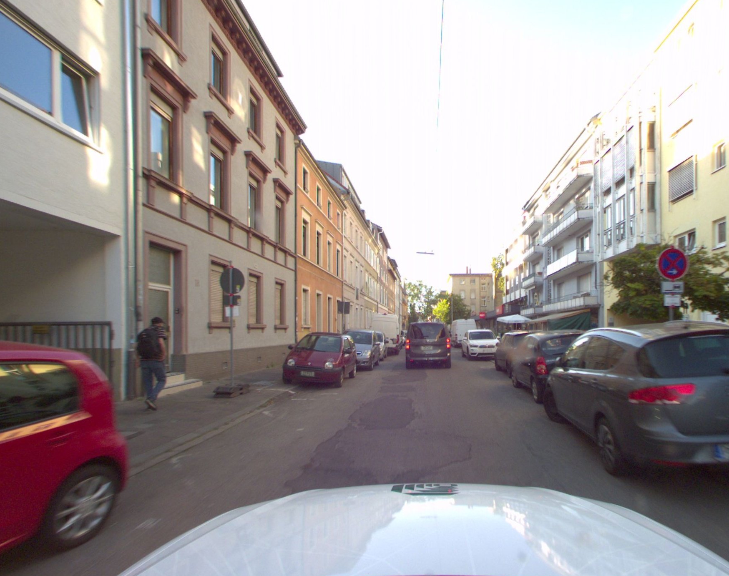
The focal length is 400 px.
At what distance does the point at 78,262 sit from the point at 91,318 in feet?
3.76

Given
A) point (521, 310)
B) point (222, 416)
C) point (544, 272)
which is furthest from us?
point (521, 310)

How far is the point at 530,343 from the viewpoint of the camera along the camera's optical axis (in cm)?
895

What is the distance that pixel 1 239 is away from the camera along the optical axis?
9.49 metres

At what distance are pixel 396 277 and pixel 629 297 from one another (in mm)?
69459

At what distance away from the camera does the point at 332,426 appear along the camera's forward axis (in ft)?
21.7

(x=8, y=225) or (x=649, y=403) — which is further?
(x=8, y=225)

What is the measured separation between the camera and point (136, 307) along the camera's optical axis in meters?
9.11

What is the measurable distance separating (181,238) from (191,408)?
15.2 feet

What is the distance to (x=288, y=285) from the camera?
18.6m

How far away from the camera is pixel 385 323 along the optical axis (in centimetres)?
2542

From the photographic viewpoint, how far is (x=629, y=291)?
33.5 ft

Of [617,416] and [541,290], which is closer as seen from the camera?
[617,416]

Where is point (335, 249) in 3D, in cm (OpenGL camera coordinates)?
(-169, 247, -2805)

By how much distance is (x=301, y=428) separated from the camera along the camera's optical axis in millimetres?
6649

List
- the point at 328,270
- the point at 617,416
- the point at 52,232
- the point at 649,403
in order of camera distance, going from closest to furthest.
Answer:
the point at 649,403 → the point at 617,416 → the point at 52,232 → the point at 328,270

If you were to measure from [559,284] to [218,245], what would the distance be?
27.6 m

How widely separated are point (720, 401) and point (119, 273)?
9.93 meters

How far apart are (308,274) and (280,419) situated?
14.7 metres

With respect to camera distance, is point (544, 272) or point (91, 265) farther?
point (544, 272)

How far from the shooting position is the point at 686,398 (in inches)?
126

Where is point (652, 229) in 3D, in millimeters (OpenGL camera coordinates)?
(13308, 2711, -17321)

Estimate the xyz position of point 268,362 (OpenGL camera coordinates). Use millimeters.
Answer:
(-3485, -2814, -15709)
